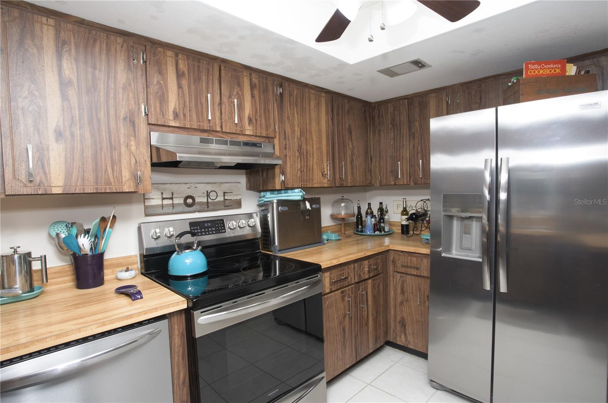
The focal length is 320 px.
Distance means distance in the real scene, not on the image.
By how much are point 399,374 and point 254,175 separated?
1.81 meters

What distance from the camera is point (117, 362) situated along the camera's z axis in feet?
4.08

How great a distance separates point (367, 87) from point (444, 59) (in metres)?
0.70

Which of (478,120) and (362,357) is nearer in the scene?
(478,120)

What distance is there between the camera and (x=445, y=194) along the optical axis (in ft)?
6.63

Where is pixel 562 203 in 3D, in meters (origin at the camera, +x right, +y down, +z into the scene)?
(1.30, 0.01, 1.62)

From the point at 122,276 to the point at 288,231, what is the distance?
1.09 meters

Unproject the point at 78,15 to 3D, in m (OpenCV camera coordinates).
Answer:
(-1.04, -0.86, 1.48)

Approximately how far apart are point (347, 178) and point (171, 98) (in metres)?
1.64

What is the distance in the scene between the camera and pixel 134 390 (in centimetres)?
129

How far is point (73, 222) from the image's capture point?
1713 mm

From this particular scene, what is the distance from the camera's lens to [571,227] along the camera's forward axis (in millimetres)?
1605

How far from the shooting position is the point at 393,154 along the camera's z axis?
3020mm

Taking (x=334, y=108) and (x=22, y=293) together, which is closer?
(x=22, y=293)

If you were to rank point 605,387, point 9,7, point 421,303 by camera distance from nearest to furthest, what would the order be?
point 9,7 → point 605,387 → point 421,303

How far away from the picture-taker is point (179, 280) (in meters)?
1.72

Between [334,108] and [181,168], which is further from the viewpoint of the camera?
[334,108]

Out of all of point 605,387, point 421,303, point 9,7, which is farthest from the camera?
point 421,303

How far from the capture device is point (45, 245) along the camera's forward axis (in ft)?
5.41

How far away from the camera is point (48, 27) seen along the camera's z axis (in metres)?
1.42

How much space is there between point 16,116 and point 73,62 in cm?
34

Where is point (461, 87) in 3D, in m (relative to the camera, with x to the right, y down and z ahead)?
(1.26, -0.92, 2.58)

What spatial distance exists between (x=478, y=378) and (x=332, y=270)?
1.08m
